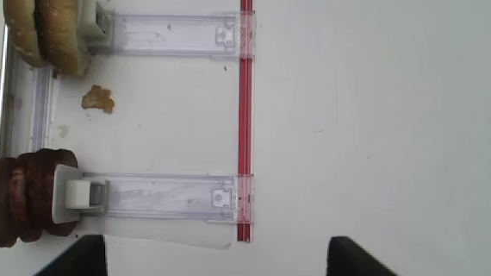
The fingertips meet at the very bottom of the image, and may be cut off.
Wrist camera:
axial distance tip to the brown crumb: 23.4 centimetres.
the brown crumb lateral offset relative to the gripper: 9.5 centimetres left.
